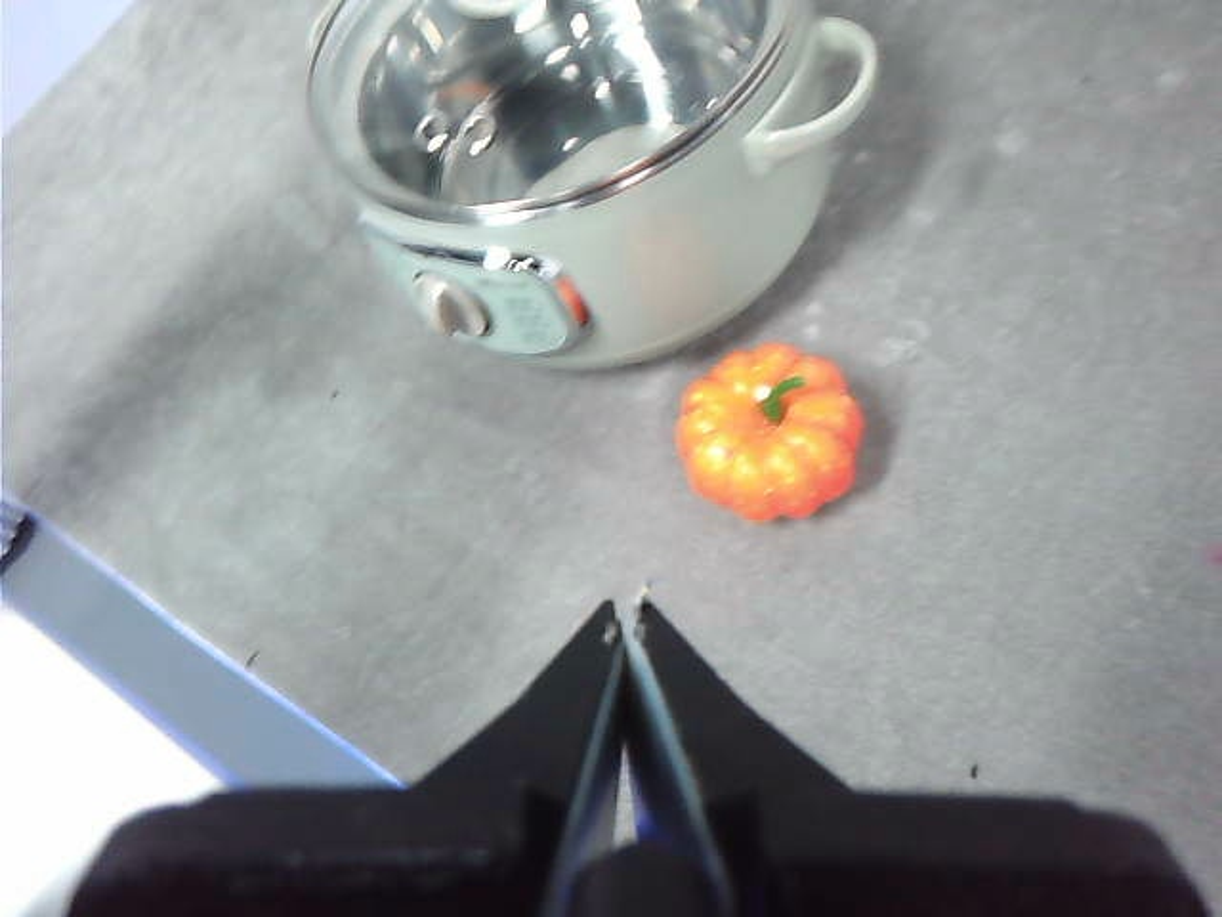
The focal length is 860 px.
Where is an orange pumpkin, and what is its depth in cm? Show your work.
Location: (770, 428)
Opposite edges: (683, 414), (857, 450)
Size in pixels = √((857 − 683)² + (450 − 414)²) = 178 px
True size ≈ 7.7 cm
Distance from the camera = focal length × true size ÷ size in pixels = 860 × 7.7 ÷ 178 = 37.2 cm
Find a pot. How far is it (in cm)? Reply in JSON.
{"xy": [548, 170], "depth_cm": 54.1}
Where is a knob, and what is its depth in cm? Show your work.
Location: (451, 306)
Opposite edges: (412, 285), (487, 332)
Size in pixels = √((487 − 412)² + (332 − 285)²) = 89 px
True size ≈ 4.0 cm
Distance from the camera = focal length × true size ÷ size in pixels = 860 × 4.0 ÷ 89 = 38.7 cm
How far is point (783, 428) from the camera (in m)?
0.371
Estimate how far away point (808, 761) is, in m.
0.084
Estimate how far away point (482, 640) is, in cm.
42.0
